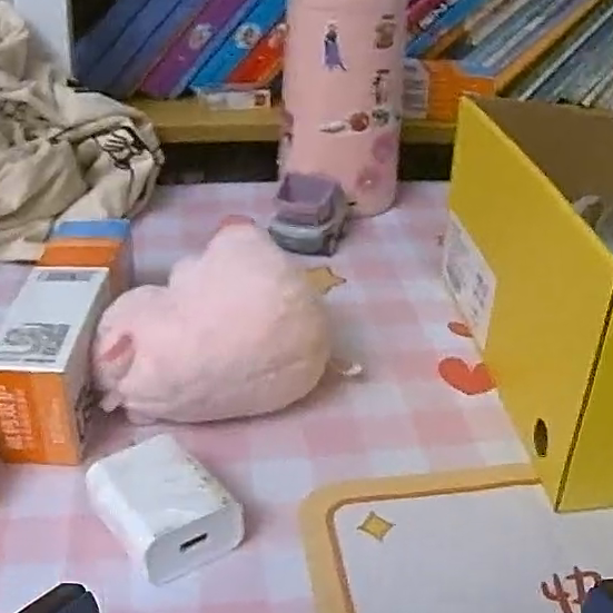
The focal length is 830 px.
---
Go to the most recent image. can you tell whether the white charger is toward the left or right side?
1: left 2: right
1
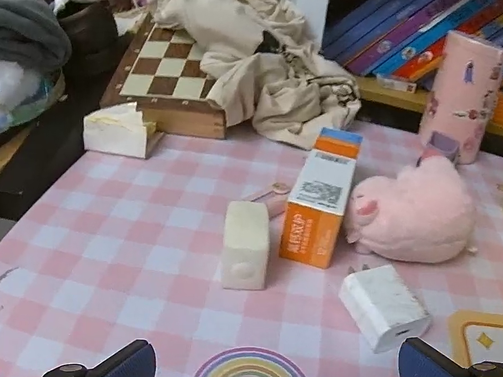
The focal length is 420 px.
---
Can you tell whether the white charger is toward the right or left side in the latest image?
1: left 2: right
2
